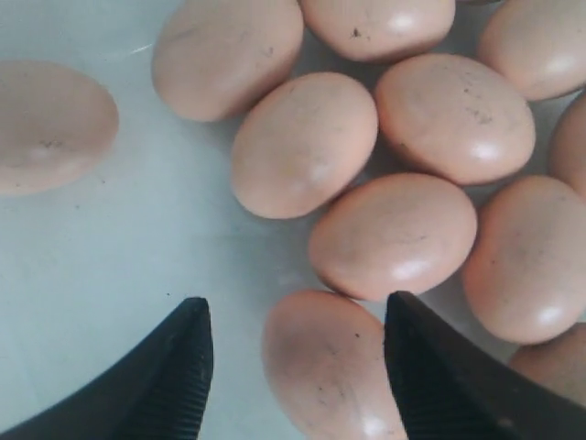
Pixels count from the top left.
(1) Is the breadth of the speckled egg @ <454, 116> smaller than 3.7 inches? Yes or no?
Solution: yes
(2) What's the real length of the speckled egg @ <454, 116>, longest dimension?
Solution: approx. 2.2 inches
